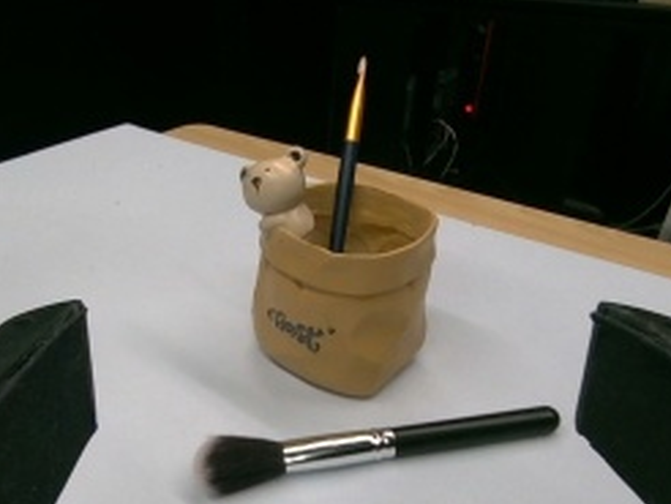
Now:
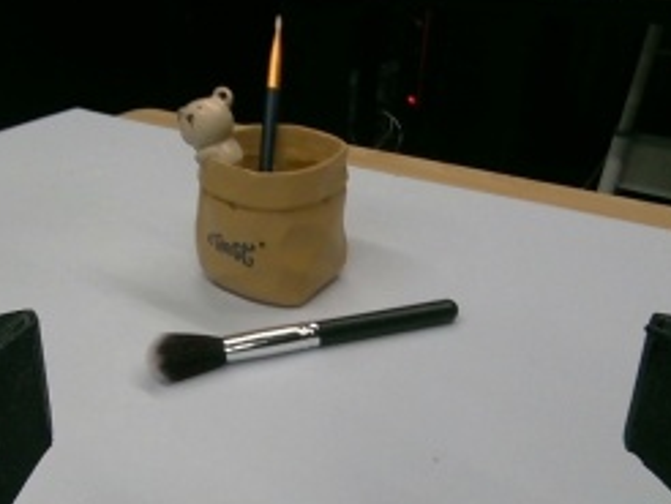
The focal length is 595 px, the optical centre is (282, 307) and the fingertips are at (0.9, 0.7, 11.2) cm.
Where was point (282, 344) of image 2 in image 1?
[351, 455]
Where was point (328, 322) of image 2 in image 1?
[406, 430]
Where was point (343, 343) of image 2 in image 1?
[422, 456]
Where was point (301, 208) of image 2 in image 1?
[380, 294]
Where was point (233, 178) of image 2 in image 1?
[303, 256]
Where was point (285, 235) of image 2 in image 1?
[359, 323]
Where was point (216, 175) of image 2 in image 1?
[283, 250]
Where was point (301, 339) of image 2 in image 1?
[373, 449]
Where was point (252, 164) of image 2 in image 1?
[323, 234]
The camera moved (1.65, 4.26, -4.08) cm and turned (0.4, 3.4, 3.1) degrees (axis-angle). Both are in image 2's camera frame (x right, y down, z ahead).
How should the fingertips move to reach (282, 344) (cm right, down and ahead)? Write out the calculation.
In image 1: (351, 455)
Lens distortion: small
With the camera's turn undone = (351, 455) rotated by (-0.4, -3.4, -3.1) degrees = (323, 456)
Parallax in y = 456 - 344 = 112 px
Pixels from centre = 456 - 307 = 149 px
Depth = (focal length × move down - pixels from centre × move ahead) / parallax = (595 × 4.26 - 149 × (-4.08)) / 112 = (2534.7 - (-607.92)) / 112 = 3142.62 / 112 = 28.1 cm
Right of the camera = (x - centre x) × depth / focal length = (282 - 282) × 28.1 / 595 = 0.0 cm
Down from the camera = (y - centre y) × depth / focal length = (344 - 307) × 28.1 / 595 = 1.7 cm
From the fingertips = (right, down, depth) - fingertips = (0.0, 1.7, 28.1) - (0.9, 0.7, 11.2) = (-0.9, 1.0, 16.9) cm
Between the fingers? no
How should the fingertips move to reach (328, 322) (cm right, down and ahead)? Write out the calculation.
In image 1: (406, 430)
Lens distortion: small
With the camera's turn undone = (406, 430) rotated by (-0.4, -3.4, -3.1) degrees = (376, 427)
Parallax in y = 427 - 322 = 105 px
Pixels from centre = 427 - 307 = 120 px
Depth = (focal length × move down - pixels from centre × move ahead) / parallax = (595 × 4.26 - 120 × (-4.08)) / 105 = (2534.7 - (-489.6)) / 105 = 3024.3 / 105 = 28.8 cm
Right of the camera = (x - centre x) × depth / focal length = (328 - 282) × 28.8 / 595 = 2.2 cm
Down from the camera = (y - centre y) × depth / focal length = (322 - 307) × 28.8 / 595 = 0.7 cm
From the fingertips = (right, down, depth) - fingertips = (2.2, 0.7, 28.8) - (0.9, 0.7, 11.2) = (1.3, 0.0, 17.6) cm
Between the fingers? no
